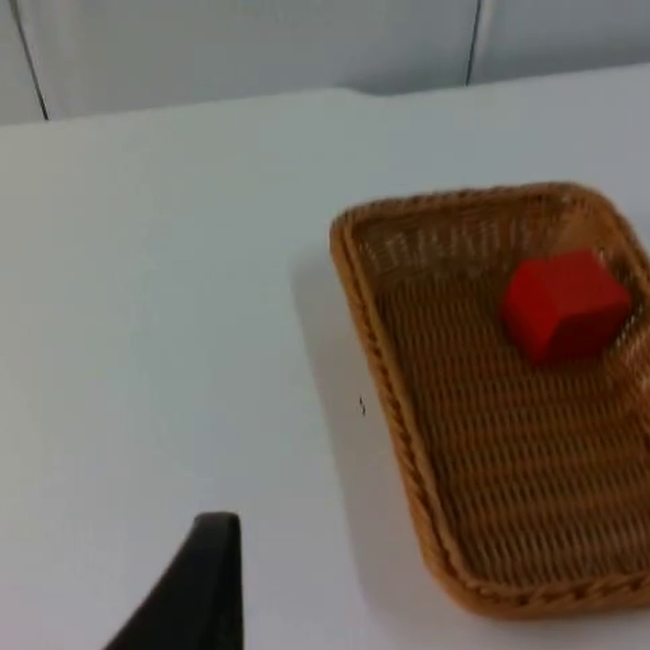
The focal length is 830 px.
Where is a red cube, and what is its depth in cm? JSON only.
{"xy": [566, 308], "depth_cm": 48.3}
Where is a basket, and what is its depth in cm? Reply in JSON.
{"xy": [549, 474], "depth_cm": 46.7}
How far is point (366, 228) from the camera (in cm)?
55.2
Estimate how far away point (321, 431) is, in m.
0.51
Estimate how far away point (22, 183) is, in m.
0.70
